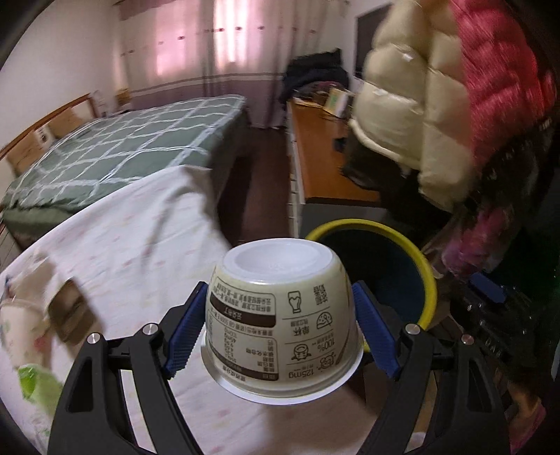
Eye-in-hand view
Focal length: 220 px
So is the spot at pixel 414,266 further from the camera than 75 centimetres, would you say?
No.

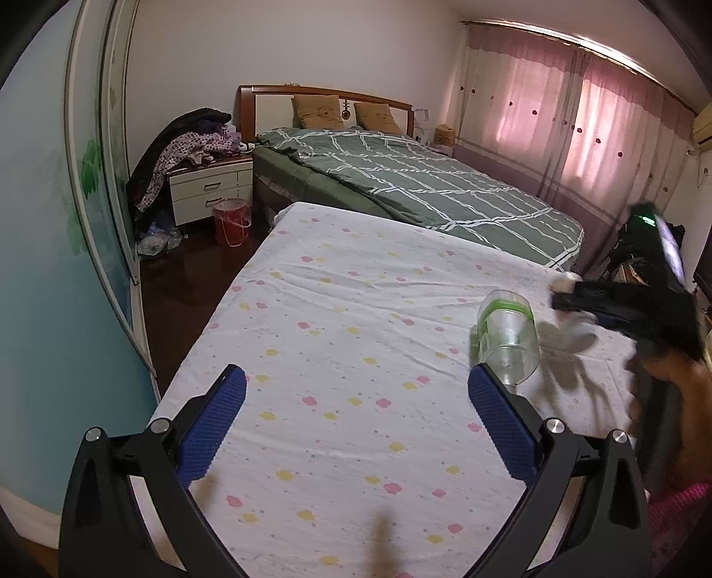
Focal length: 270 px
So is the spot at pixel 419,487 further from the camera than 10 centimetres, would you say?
Yes.

